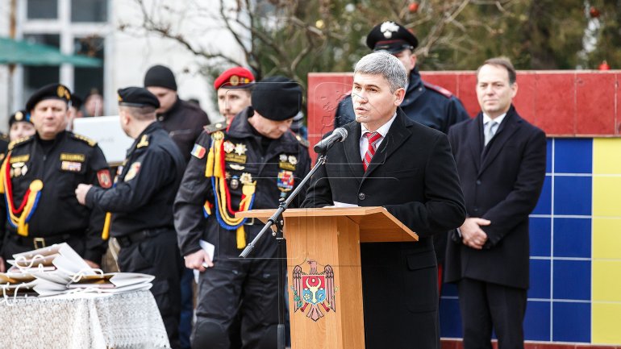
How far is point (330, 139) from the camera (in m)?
8.285
